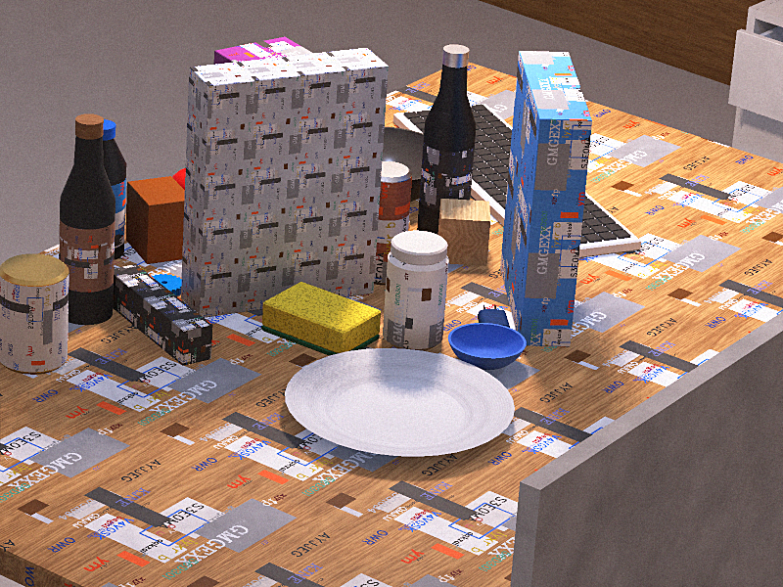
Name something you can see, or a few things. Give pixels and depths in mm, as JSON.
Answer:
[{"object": "box", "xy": [282, 178], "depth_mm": 3364}, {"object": "block", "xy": [156, 219], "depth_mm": 3491}]

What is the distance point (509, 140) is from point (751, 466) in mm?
1123

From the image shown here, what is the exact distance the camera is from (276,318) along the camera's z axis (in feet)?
11.022

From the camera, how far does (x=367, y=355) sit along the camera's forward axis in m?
3.307

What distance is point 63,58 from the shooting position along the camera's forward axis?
6.296 m

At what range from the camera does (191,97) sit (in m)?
3.327

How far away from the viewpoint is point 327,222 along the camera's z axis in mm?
3413

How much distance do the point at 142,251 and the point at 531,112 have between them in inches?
19.65

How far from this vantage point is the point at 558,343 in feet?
11.112

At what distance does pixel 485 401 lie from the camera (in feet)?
10.619

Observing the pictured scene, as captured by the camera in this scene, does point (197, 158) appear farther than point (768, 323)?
Yes

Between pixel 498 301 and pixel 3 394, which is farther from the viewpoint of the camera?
pixel 498 301

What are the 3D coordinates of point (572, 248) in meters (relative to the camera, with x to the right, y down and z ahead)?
(0.196, -0.049, 3.337)

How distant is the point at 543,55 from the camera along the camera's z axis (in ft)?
11.270

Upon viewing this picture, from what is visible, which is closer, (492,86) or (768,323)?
(768,323)

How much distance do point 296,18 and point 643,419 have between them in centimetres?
406.0

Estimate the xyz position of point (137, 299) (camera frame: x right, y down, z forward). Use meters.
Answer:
(-0.276, 0.007, 3.349)

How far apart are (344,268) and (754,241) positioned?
53.6cm
